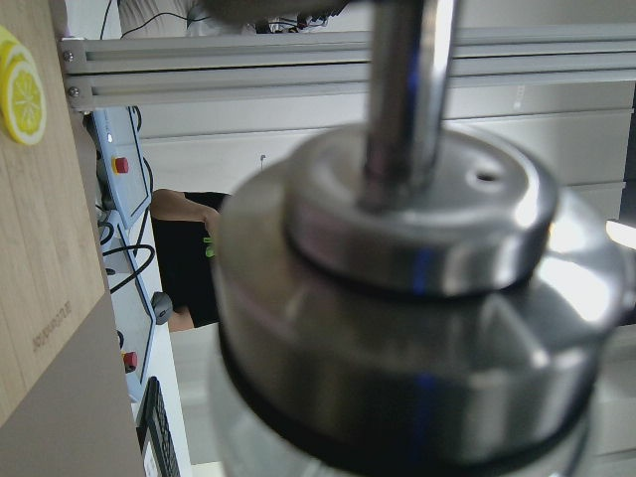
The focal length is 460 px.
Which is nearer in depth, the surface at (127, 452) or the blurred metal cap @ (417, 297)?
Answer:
blurred metal cap @ (417, 297)
